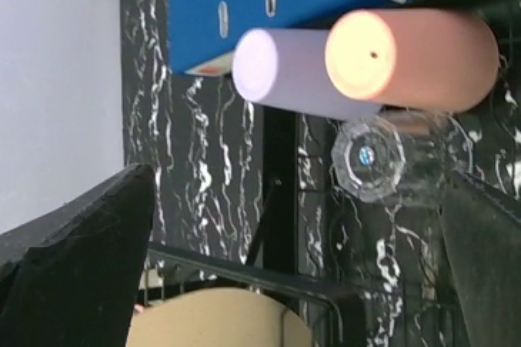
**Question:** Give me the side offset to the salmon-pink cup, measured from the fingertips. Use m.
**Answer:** 0.092 right

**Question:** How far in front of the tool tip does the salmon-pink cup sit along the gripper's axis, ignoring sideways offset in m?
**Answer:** 0.191

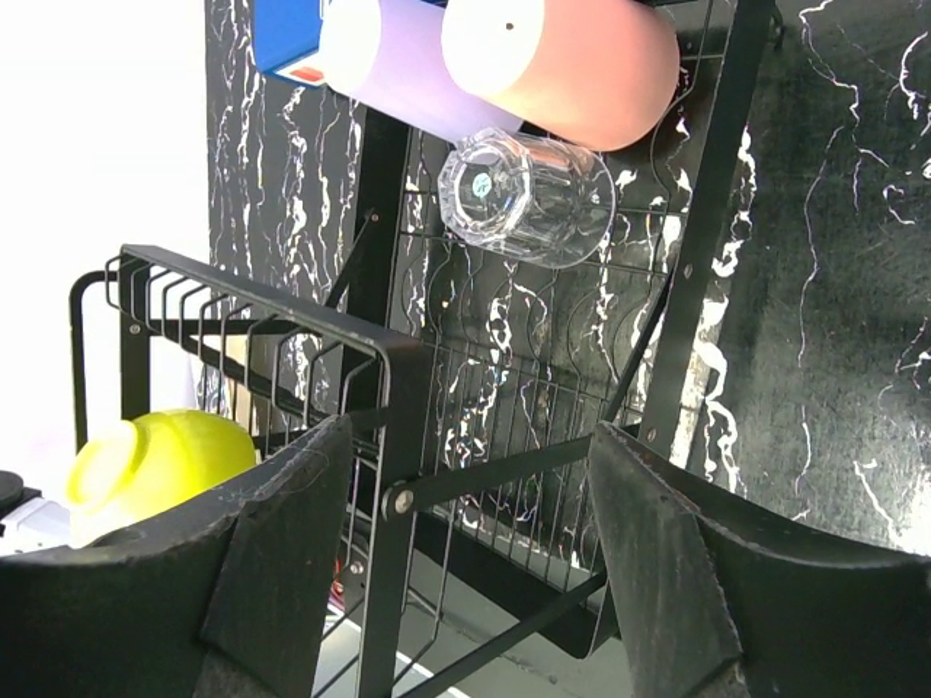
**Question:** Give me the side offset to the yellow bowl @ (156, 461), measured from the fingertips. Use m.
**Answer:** 0.167 left

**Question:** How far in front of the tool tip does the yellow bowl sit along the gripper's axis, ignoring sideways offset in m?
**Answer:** 0.071

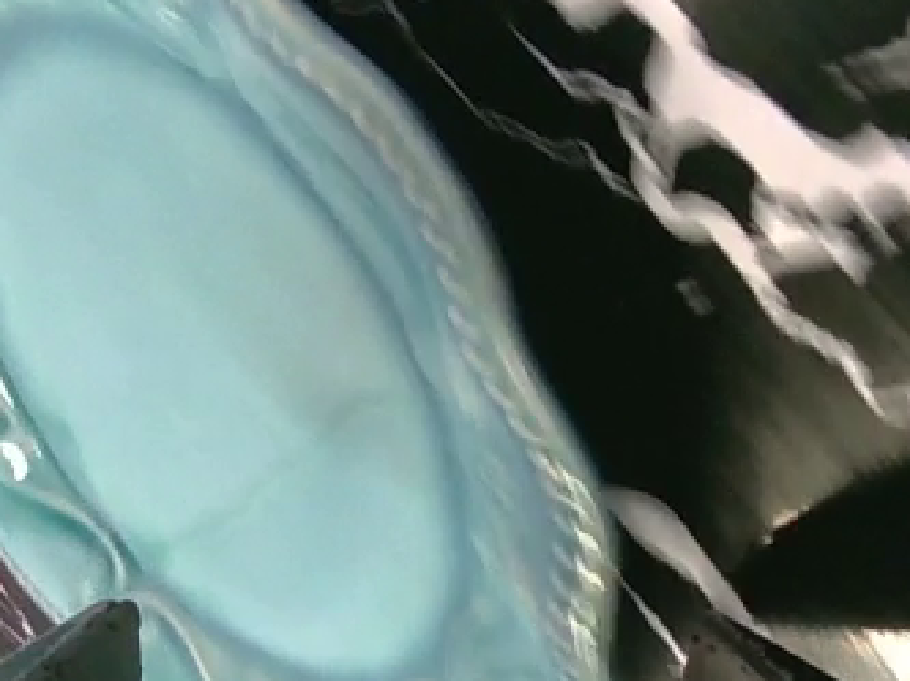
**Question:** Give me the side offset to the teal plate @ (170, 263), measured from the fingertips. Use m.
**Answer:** 0.040 left

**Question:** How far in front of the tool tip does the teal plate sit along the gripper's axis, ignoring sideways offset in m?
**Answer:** 0.066

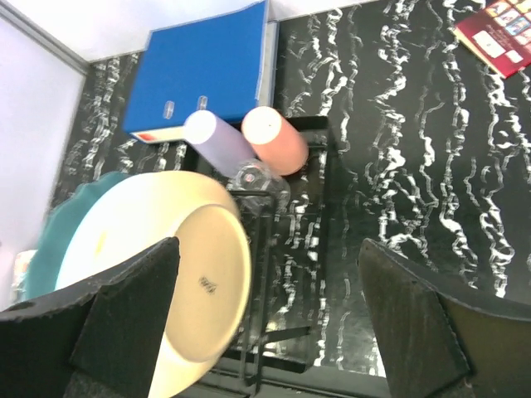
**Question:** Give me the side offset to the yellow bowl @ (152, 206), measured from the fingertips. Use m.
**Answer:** 0.086 left

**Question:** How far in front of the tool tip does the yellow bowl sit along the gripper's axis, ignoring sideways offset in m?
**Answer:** 0.074

